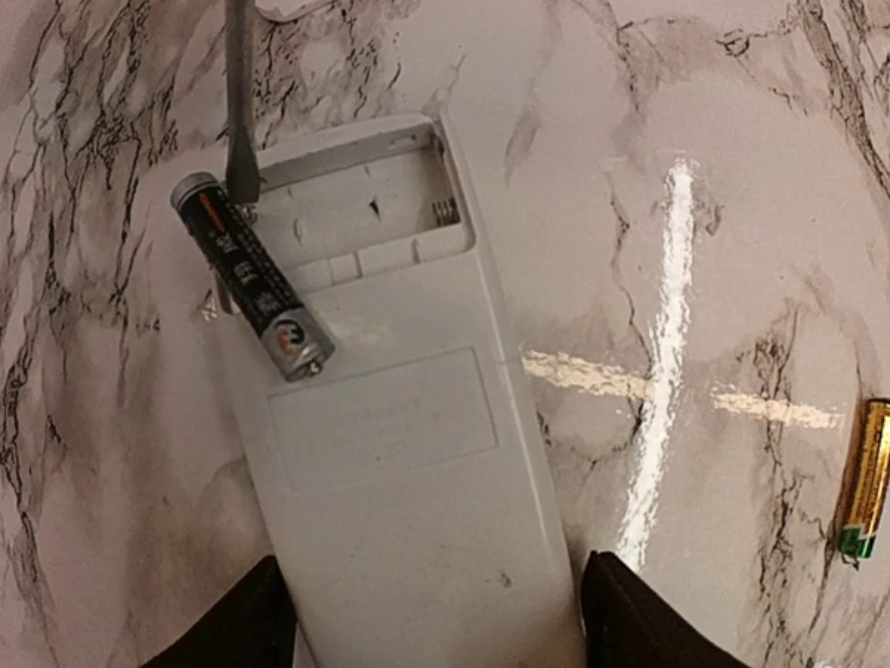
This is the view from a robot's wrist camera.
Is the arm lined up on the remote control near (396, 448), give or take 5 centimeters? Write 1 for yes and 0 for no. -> 1
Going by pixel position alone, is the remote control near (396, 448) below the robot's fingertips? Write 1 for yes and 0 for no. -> 0.
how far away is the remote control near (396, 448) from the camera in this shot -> About 8.3 centimeters.
